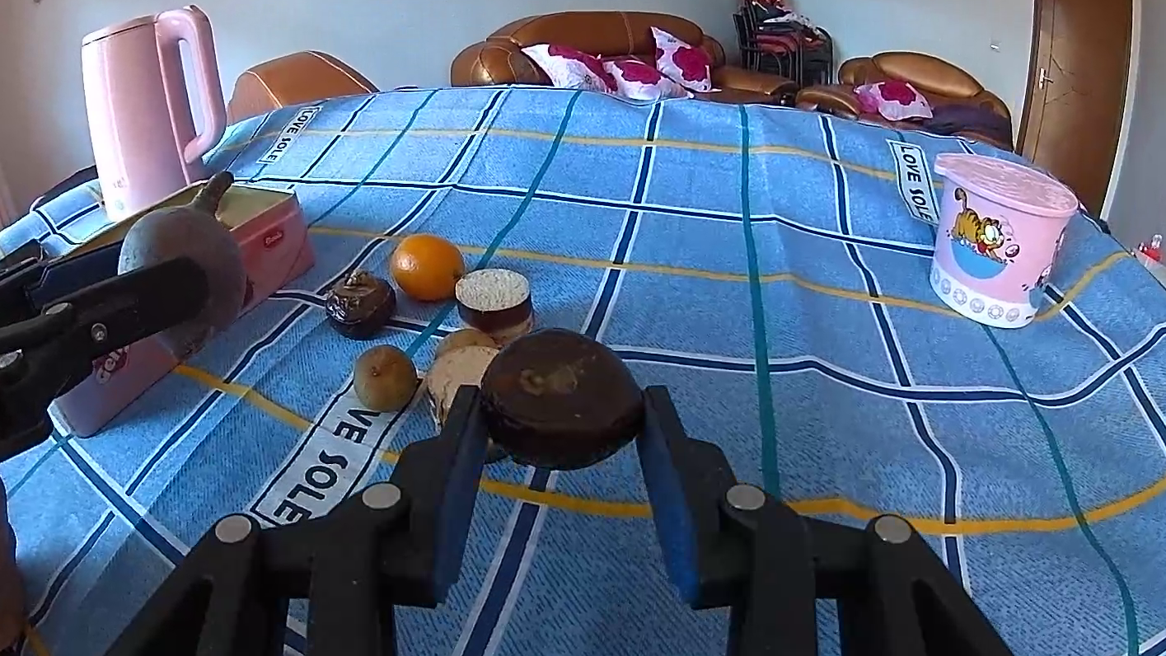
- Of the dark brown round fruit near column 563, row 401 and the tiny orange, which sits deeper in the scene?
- The tiny orange.
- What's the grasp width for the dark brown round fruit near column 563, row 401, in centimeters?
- About 3.4 cm.
